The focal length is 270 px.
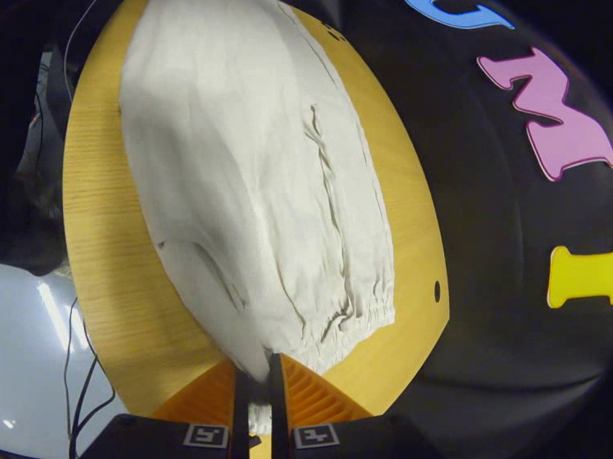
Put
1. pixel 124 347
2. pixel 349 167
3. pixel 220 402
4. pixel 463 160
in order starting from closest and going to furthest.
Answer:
pixel 220 402 < pixel 124 347 < pixel 349 167 < pixel 463 160

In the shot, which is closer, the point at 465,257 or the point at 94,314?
the point at 94,314

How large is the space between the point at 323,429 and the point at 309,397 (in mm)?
31

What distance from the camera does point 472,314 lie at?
0.588 metres

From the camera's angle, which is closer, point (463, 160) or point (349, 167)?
point (349, 167)

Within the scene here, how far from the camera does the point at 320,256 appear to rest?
23.0cm

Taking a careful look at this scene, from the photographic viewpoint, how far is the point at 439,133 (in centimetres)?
60.8

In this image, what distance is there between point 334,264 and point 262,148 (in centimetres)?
13.8

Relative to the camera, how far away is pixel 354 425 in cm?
6.4

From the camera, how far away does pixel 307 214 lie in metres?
0.231

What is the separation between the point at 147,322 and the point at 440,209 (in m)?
0.735

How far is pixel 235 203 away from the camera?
6.00 inches

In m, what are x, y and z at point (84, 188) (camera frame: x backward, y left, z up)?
(-0.115, 0.135, 0.033)

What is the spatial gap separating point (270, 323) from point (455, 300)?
0.682m

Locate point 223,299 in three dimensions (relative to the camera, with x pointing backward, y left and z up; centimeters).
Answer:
(-13.9, 4.7, -4.6)

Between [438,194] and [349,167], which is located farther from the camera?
[438,194]

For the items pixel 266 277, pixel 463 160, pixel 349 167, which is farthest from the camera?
pixel 463 160

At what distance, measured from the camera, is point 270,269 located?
0.577 ft

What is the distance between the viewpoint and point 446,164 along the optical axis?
0.623 meters

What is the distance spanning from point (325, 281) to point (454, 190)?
1.916 ft

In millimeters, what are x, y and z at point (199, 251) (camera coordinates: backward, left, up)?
(-139, 61, -14)

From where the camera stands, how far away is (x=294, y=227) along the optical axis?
212 millimetres
